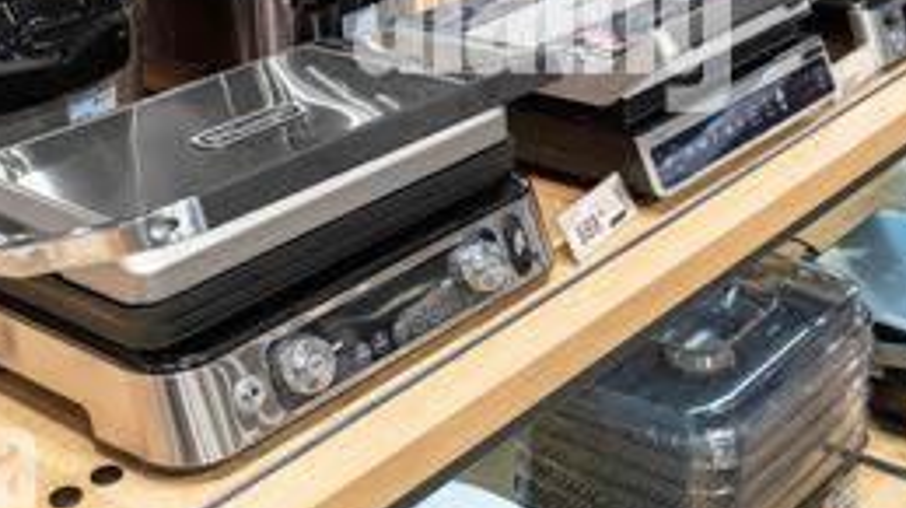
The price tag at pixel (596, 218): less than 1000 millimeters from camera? No
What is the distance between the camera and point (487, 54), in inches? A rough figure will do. 80
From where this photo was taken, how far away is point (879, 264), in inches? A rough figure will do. 119
